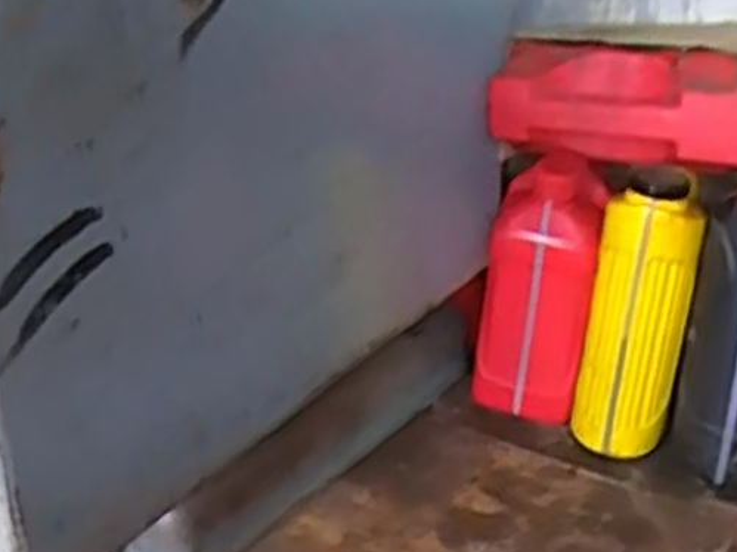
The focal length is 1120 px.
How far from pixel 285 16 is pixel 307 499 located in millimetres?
462

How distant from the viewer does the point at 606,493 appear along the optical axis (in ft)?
3.56

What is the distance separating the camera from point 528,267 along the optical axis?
1113 millimetres

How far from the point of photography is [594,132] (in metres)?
1.01

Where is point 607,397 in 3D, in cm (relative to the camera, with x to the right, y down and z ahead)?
(23.7, 12.1, 110.9)

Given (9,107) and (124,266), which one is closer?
(9,107)

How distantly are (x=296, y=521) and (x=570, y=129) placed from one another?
444 millimetres

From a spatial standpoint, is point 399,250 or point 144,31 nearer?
point 144,31

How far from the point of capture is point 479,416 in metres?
1.21

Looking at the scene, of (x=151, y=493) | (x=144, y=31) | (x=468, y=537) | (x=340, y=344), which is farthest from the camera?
(x=468, y=537)

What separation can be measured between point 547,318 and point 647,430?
0.15 m

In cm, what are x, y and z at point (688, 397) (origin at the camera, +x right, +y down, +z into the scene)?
(31.5, 12.0, 110.4)

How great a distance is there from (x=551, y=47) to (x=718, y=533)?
0.48m

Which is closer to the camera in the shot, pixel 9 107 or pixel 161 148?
pixel 9 107

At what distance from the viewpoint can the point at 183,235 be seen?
72.1 centimetres

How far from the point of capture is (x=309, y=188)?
0.85m

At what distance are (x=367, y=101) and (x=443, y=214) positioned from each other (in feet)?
0.47

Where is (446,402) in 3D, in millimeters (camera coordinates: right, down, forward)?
(86, 139, 1231)

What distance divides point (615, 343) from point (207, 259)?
1.607 feet

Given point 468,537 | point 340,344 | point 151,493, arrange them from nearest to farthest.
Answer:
point 151,493 < point 340,344 < point 468,537

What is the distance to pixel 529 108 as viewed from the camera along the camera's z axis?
102.4 centimetres

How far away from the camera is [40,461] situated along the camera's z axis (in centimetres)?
67.1

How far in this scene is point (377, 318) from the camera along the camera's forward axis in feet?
3.13
